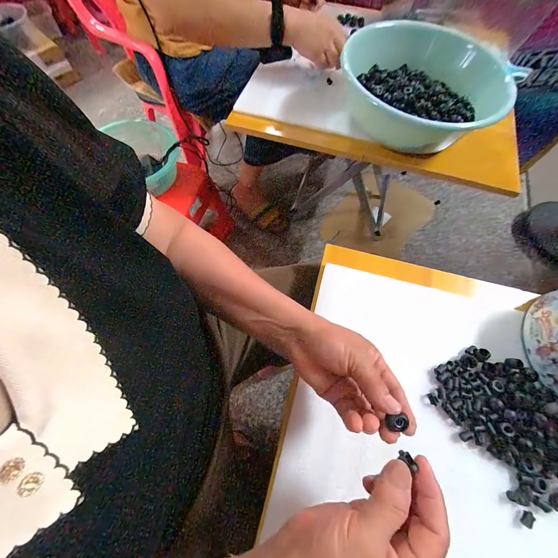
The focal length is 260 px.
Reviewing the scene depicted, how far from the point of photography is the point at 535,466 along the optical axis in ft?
0.935

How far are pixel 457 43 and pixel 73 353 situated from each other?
80.2 centimetres

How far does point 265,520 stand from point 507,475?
27.0 cm

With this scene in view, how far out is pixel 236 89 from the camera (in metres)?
0.740

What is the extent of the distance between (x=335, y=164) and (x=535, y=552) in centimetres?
88.6

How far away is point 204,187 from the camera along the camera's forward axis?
0.937 metres

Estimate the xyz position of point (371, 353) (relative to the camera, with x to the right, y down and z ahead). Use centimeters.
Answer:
(9.1, 7.3, 25.6)

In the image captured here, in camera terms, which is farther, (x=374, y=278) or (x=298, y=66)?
(x=298, y=66)

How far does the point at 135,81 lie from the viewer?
84.4 cm

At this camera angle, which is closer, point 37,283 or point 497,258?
point 37,283

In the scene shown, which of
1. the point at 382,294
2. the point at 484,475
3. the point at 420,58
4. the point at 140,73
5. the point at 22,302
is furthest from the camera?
the point at 140,73

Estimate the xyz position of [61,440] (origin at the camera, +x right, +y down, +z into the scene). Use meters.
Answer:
(-0.116, 0.087, 0.139)

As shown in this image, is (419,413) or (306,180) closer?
(419,413)

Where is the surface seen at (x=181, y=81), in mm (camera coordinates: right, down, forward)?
(-291, -589, 774)

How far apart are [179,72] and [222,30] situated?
21.5cm

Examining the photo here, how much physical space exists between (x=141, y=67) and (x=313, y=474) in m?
1.072

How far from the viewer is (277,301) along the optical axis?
28.4 cm

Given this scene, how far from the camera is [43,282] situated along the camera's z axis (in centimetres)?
14.3

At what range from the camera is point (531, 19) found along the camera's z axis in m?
0.609

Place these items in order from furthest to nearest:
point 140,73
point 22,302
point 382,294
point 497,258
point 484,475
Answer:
1. point 497,258
2. point 140,73
3. point 382,294
4. point 484,475
5. point 22,302

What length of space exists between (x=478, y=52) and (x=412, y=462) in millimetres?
728

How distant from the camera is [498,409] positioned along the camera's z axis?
309mm

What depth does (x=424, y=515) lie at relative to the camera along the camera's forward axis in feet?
0.579
